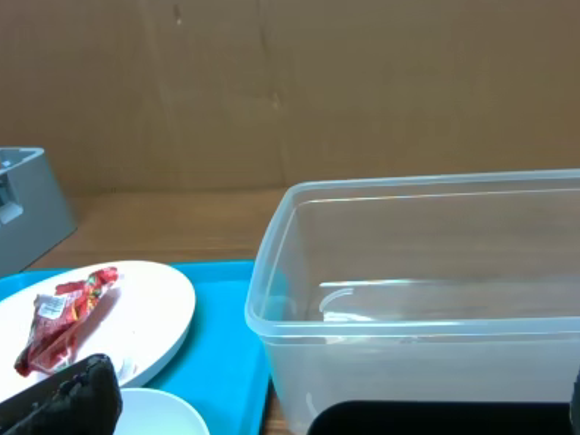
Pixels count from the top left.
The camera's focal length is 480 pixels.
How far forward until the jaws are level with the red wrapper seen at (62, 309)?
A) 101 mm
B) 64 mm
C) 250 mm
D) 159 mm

C

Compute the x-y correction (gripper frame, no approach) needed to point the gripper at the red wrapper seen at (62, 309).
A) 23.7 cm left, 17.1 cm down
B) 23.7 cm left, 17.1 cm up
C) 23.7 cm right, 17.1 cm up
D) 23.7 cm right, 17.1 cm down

A

